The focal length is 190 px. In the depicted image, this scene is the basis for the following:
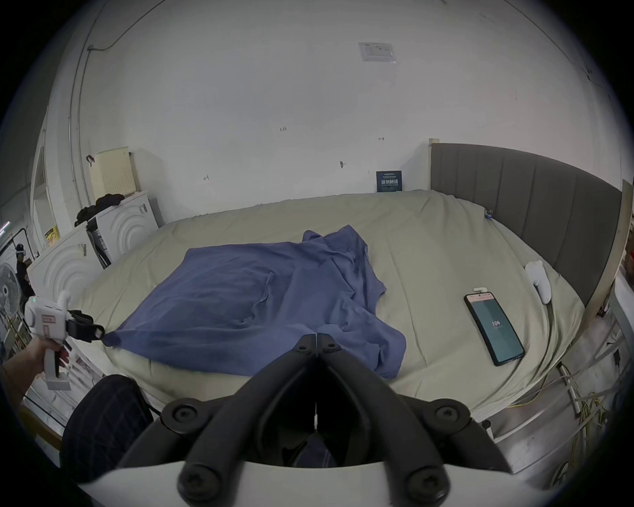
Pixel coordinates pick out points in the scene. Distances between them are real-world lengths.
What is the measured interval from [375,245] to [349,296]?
0.755ft

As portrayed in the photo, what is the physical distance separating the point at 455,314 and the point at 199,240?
3.023 feet

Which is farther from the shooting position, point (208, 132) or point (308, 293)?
point (208, 132)

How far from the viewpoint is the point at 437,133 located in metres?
0.958

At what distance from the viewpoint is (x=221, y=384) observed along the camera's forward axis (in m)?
0.227

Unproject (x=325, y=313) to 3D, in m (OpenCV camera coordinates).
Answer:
(0.015, 0.104, 0.318)

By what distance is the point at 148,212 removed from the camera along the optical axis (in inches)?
46.08

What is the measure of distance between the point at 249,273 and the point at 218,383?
0.264 metres

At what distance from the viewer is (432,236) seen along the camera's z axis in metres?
0.515

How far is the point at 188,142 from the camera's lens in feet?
3.501

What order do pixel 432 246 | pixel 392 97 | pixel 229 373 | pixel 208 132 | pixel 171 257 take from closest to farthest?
pixel 229 373 → pixel 432 246 → pixel 171 257 → pixel 392 97 → pixel 208 132

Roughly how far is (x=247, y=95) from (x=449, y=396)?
5.170 feet

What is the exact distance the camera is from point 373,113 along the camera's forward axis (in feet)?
3.139

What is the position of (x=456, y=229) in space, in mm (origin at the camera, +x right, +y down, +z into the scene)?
(458, -79, 519)

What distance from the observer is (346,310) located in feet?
1.011

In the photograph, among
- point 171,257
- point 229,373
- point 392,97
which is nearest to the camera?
point 229,373

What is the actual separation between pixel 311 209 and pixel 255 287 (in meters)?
0.598

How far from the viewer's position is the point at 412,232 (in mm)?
556

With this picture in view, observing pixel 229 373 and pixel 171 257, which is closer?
pixel 229 373

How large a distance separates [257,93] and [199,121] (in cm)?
47.9

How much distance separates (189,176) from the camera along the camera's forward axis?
1202mm

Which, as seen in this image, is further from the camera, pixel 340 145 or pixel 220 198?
pixel 220 198

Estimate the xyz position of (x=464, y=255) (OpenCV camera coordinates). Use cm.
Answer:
(39.0, 0.4, 41.1)
